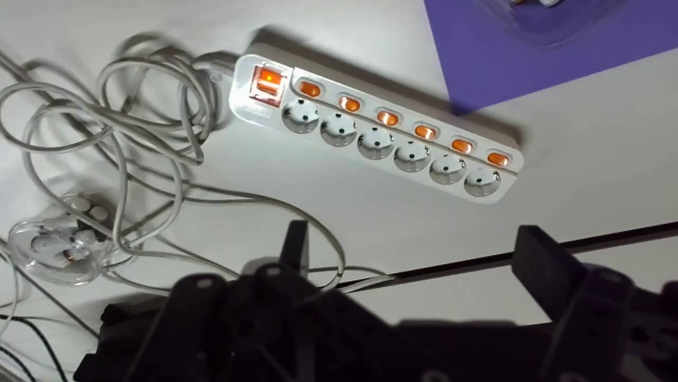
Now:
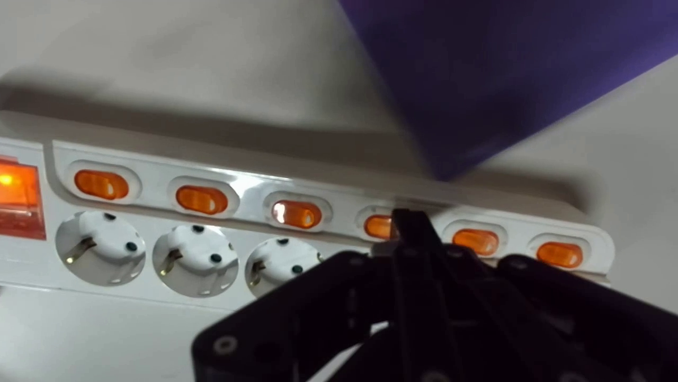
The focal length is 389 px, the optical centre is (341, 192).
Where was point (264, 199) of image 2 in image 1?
[375, 108]
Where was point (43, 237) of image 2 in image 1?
[278, 107]
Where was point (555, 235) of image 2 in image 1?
[498, 150]
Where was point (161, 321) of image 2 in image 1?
[298, 157]
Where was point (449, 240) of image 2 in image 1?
[451, 143]
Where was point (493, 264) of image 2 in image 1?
[467, 157]
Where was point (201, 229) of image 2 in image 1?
[339, 116]
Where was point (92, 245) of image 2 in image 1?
[288, 113]
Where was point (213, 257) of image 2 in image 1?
[340, 129]
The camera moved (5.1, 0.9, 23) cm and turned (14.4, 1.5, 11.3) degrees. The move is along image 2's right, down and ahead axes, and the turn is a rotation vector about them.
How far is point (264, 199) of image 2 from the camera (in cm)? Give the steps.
Same point in image 1: (375, 108)
Lens distortion: small
Without the rotation = (375, 108) rotated by (-14.4, -1.5, -11.3) degrees = (357, 203)
Parallax in x = 357 - 264 = 93 px
Pixels from centre = 357 - 341 = 16 px
Depth = (focal length * move right - pixels from centre * move ahead) / parallax = (389 * 5.1 - 16 * 23) / 93 = (1983.9 - 368) / 93 = 1615.9 / 93 = 17.4 cm
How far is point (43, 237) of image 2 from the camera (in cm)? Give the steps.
Same point in image 1: (278, 107)
Lens distortion: small
Without the rotation = (278, 107) rotated by (-14.4, -1.5, -11.3) degrees = (263, 220)
Parallax in x = 263 - 43 = 220 px
Pixels from centre = 263 - 341 = -78 px
Depth = (focal length * move right - pixels from centre * move ahead) / parallax = (389 * 5.1 - (-78) * 23) / 220 = (1983.9 - (-1794)) / 220 = 3777.9 / 220 = 17.2 cm
